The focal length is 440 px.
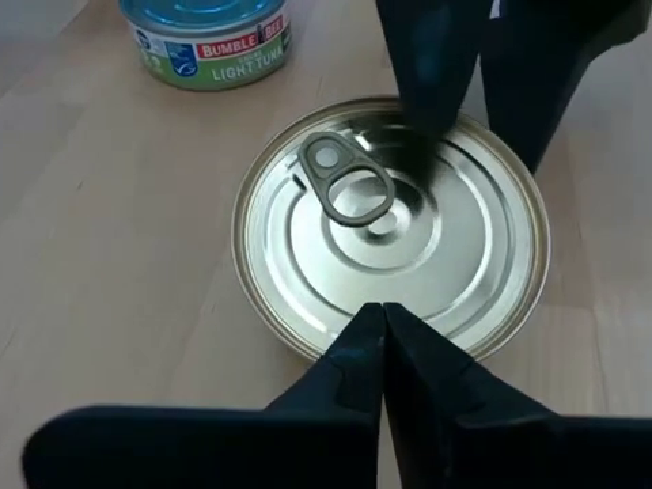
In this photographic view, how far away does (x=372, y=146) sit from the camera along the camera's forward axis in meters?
0.137

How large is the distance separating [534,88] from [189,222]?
14.3 cm

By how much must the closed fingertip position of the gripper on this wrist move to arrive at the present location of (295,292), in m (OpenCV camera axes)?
(-0.020, -0.007, 0.007)

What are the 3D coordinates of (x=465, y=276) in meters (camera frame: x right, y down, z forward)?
(0.038, 0.009, 0.119)

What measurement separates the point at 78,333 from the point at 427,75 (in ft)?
0.450

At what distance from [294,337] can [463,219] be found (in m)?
0.059

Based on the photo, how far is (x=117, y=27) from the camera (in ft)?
0.811

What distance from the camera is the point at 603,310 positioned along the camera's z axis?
0.151 meters

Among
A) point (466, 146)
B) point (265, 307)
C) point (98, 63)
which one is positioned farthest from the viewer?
point (98, 63)

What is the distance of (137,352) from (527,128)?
0.530 ft

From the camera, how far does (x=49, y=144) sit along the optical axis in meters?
0.197

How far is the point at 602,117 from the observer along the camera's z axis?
204 mm

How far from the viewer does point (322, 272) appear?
0.120m

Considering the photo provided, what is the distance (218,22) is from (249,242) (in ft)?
0.427

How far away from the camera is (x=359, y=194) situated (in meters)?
0.130

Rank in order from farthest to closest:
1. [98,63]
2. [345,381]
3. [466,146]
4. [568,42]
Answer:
[98,63] > [568,42] > [466,146] > [345,381]

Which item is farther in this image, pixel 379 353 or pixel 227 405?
pixel 227 405

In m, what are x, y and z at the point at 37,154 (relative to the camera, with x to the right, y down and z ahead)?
(-0.127, -0.040, 0.194)

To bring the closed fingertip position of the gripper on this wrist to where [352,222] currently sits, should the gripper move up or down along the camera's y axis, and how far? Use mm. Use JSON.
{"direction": "up", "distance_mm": 26}

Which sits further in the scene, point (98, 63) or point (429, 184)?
point (98, 63)

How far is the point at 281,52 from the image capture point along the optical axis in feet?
0.737

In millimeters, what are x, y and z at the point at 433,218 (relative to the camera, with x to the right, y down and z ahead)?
(32, -8, 128)

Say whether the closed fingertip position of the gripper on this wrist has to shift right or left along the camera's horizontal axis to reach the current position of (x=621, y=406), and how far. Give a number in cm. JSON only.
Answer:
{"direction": "right", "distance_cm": 8.0}

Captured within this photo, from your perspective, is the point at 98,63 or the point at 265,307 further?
the point at 98,63

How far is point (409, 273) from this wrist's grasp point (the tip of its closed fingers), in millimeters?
20

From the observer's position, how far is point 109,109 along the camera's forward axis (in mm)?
210

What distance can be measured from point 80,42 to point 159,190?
0.123 m
